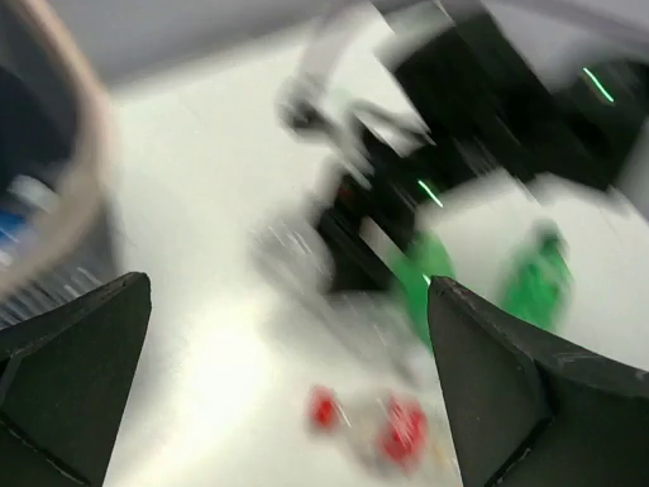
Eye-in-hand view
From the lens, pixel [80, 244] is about 8.1 inches away.
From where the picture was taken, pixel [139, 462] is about 16.8 inches away.
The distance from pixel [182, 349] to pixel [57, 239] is 11.6 inches.
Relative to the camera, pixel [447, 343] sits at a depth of 5.1 inches.
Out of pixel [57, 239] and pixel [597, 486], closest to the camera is pixel [597, 486].
